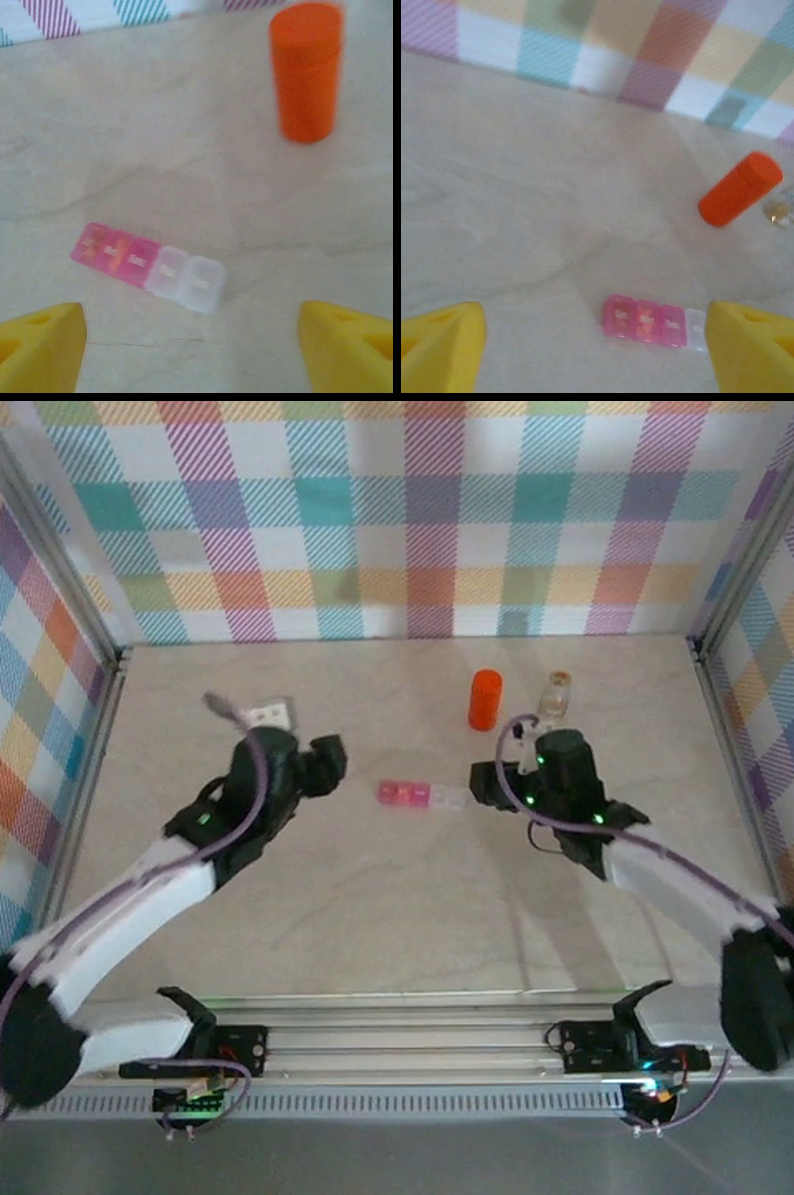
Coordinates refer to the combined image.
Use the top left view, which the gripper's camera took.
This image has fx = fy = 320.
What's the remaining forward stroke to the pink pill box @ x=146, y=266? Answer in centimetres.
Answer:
roughly 14.6 centimetres
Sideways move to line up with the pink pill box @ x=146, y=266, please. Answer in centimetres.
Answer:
left by 3.4 centimetres
